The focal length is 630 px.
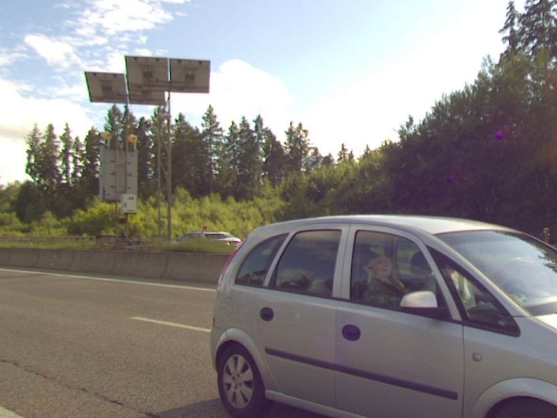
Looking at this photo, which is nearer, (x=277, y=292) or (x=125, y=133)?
(x=277, y=292)

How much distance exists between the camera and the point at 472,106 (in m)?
36.2

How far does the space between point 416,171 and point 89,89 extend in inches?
812

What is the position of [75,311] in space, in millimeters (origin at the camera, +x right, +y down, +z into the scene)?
(-3716, 1878, 12728)

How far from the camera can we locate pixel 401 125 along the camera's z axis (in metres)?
40.8

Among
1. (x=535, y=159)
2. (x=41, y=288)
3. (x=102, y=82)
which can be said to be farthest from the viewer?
(x=535, y=159)

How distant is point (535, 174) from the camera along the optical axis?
3654 centimetres

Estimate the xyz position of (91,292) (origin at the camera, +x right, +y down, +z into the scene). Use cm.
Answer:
(-457, 205, 1697)

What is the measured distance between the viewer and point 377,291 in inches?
233

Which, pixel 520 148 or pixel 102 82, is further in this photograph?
pixel 520 148

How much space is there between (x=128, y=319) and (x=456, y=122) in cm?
2717

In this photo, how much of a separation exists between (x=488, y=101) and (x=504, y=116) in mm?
1249

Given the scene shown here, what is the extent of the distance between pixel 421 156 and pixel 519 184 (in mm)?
6667

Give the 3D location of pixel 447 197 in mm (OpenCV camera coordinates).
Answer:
(10430, -714, 37928)

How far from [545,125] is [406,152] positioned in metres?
9.24

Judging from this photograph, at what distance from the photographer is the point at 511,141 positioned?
33108mm

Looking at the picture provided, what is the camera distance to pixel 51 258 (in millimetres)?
27887

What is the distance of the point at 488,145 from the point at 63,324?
2882 centimetres

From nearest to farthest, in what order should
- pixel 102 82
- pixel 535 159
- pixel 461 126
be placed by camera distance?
pixel 102 82 < pixel 535 159 < pixel 461 126

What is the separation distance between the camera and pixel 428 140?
39.5 metres

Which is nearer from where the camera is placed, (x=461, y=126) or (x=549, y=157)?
(x=549, y=157)

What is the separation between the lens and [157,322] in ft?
35.7

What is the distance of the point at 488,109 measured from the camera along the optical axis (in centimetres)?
3449
